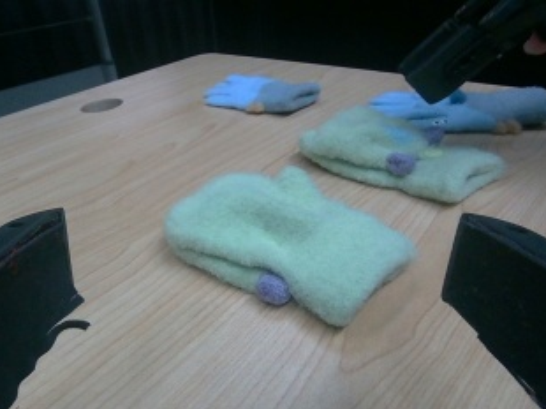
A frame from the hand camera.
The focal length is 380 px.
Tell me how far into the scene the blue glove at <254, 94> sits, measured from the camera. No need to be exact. The blue glove at <254, 94> sits about 391 mm away.
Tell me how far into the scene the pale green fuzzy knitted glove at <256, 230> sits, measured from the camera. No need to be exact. The pale green fuzzy knitted glove at <256, 230> sits about 183 mm away.
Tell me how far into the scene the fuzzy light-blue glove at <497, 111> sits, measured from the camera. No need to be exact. The fuzzy light-blue glove at <497, 111> sits about 291 mm away.
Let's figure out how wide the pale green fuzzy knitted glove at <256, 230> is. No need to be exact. It's about 103 mm across.
